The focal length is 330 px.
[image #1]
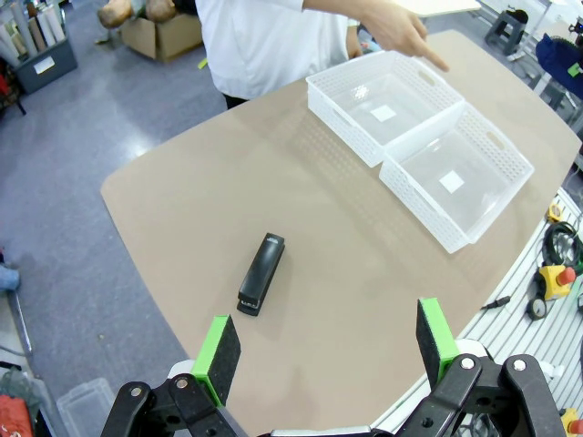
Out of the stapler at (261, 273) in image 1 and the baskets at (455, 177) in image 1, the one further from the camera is the baskets.
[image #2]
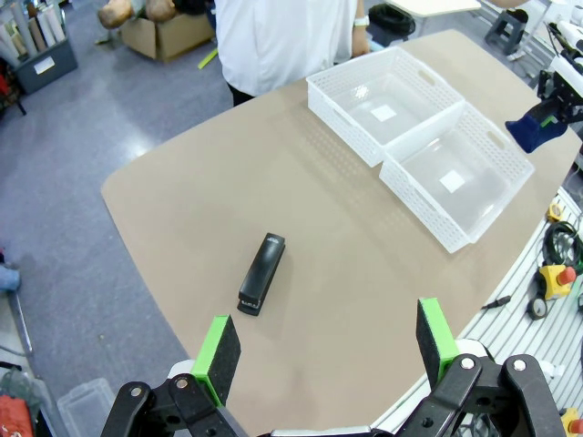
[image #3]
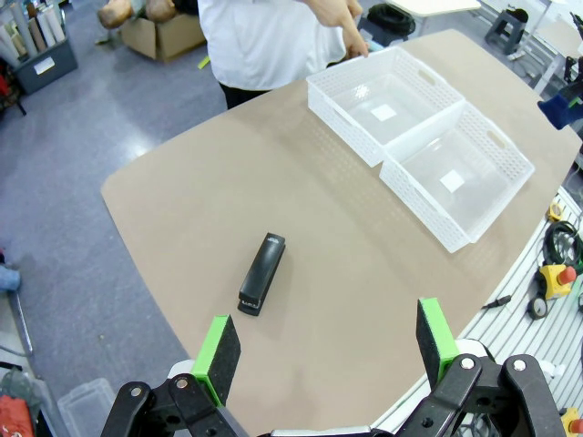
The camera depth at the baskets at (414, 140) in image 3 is 0.584 meters.
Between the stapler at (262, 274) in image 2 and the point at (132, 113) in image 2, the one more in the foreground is the stapler at (262, 274) in image 2.
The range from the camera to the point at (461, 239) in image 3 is 0.484 meters.
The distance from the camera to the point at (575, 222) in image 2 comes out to 0.758 meters.
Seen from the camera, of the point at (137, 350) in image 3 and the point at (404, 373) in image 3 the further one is the point at (137, 350) in image 3.
